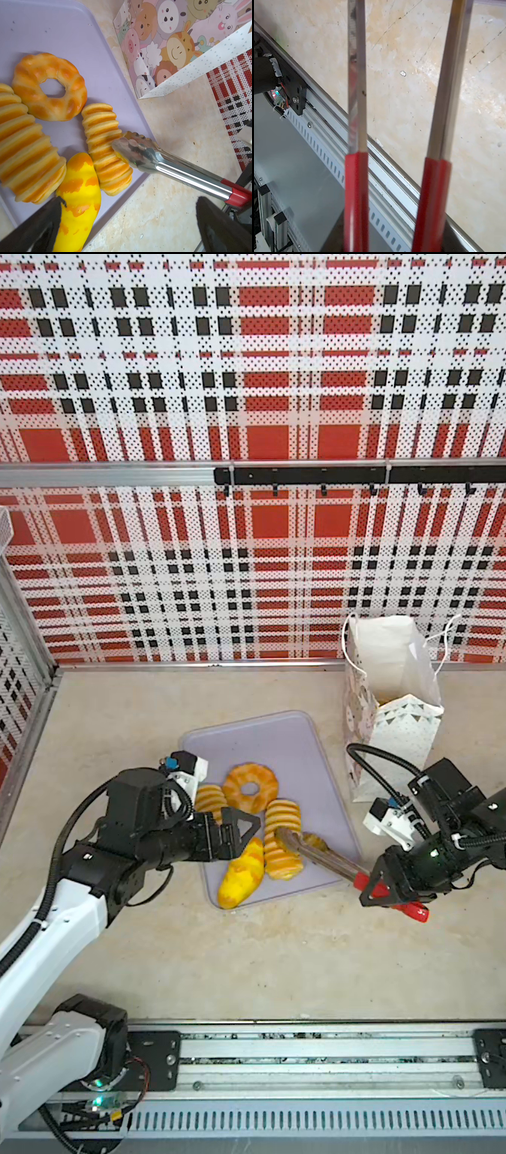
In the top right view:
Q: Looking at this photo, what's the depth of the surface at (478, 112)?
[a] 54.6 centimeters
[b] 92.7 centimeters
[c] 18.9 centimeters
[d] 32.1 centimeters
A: c
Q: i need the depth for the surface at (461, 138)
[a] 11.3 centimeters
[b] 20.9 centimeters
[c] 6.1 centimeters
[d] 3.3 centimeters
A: b
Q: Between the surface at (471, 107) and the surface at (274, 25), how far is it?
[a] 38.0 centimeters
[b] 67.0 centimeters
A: a
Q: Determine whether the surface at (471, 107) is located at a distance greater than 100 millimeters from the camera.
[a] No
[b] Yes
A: b
